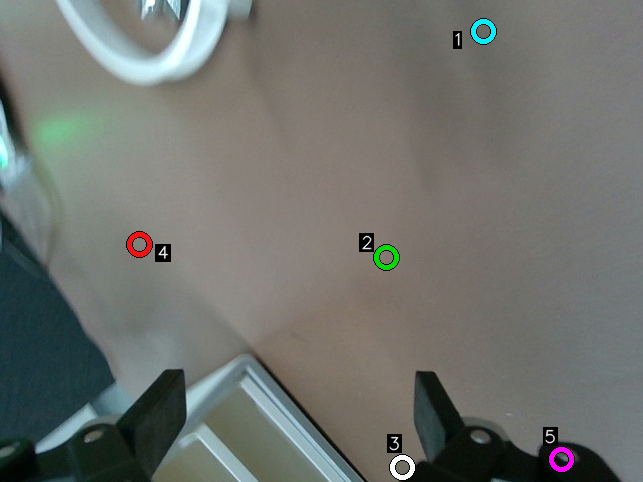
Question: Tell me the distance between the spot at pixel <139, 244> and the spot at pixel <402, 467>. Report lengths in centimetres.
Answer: 36.3 cm

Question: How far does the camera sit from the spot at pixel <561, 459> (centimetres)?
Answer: 9.4 cm

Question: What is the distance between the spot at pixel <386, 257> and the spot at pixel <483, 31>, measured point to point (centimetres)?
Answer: 14.3 cm

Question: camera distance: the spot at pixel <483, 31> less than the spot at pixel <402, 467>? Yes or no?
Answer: Yes

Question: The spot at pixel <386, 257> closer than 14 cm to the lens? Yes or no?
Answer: No

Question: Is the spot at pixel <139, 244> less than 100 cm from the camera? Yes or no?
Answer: Yes

